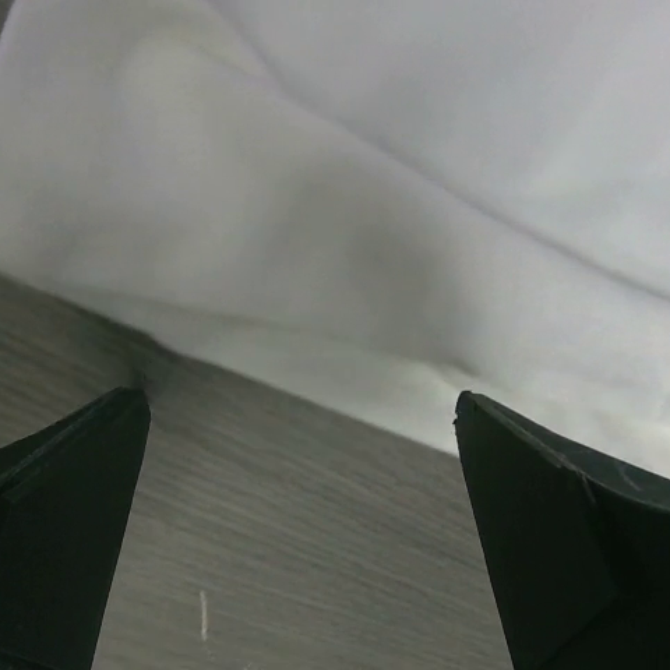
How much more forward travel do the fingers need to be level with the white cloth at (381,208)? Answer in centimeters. 4.2 cm
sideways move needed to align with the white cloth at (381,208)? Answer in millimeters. right by 23 mm
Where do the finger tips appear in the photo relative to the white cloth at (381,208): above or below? below
